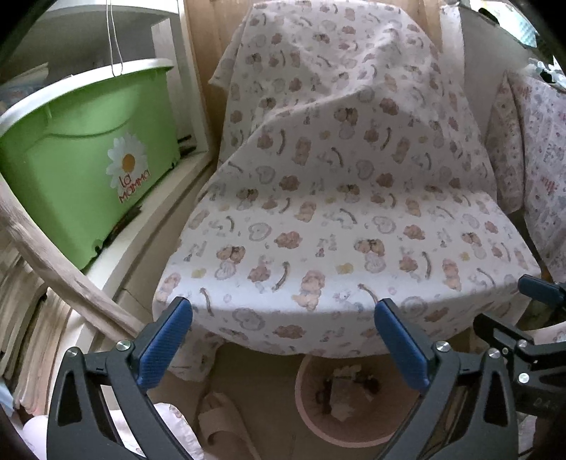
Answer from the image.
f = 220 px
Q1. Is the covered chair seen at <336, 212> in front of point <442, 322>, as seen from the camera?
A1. Nope.

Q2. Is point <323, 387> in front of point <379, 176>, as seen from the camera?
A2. Nope.

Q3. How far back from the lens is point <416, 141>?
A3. 28.4 cm.

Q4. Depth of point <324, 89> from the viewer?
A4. 32.6 cm.

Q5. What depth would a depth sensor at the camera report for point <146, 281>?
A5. 30.9 cm.

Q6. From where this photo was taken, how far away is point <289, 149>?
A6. 31.7 cm.

